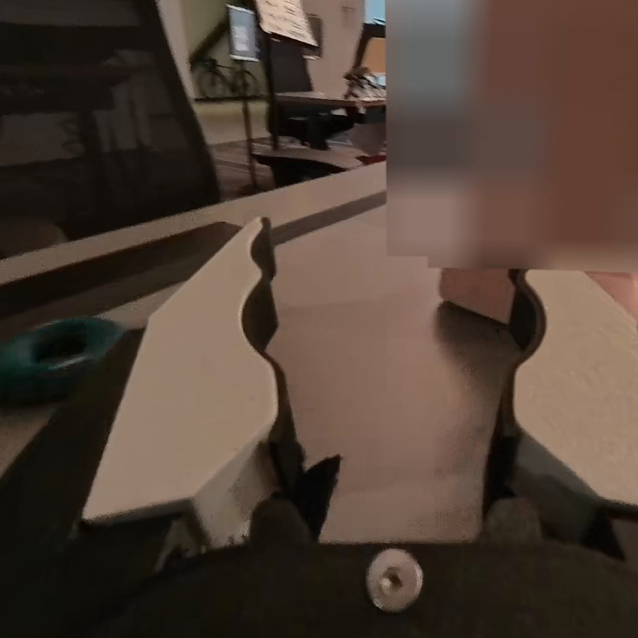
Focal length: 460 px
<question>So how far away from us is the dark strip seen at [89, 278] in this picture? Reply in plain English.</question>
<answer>It's about 0.451 metres away.</answer>
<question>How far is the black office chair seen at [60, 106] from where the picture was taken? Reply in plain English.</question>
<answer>Around 0.845 metres.</answer>
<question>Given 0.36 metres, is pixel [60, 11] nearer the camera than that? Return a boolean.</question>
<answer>false</answer>
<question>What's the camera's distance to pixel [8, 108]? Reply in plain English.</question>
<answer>0.798 metres from the camera.</answer>
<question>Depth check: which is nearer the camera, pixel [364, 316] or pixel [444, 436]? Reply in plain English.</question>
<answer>Closer: pixel [444, 436]</answer>
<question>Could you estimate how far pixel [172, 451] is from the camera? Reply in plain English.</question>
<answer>Looks like 0.075 metres.</answer>
